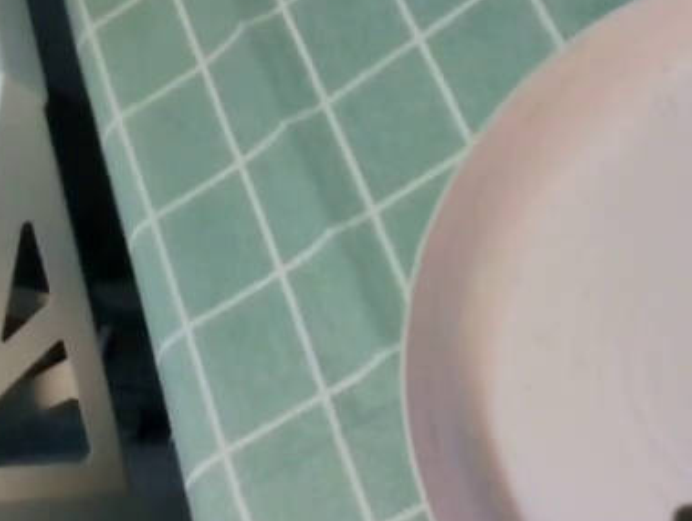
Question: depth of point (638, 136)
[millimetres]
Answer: 321 mm

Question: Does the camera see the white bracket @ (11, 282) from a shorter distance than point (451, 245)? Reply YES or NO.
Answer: NO

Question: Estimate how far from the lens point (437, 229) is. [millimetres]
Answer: 329 mm

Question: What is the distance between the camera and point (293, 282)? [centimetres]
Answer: 37.8 cm

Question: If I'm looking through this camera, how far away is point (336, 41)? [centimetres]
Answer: 40.1 cm

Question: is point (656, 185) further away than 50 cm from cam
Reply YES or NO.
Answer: NO

